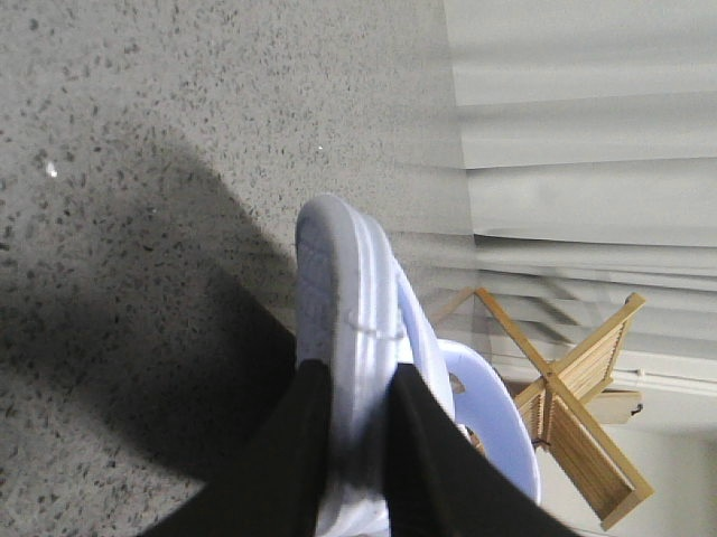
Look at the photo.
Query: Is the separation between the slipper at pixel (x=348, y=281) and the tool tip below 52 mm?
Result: Yes.
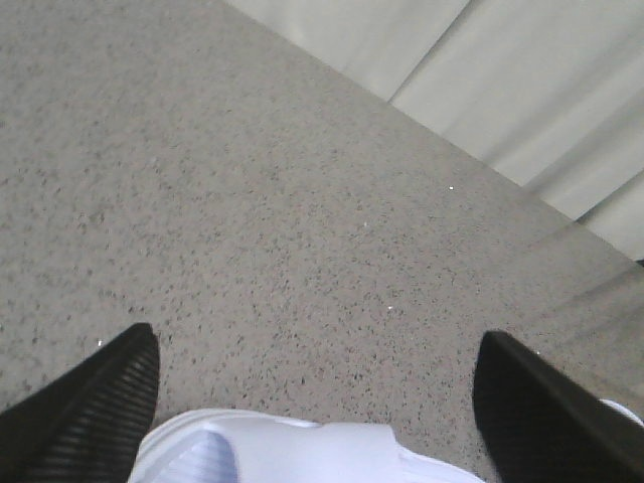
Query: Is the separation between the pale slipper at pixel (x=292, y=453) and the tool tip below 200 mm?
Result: Yes.
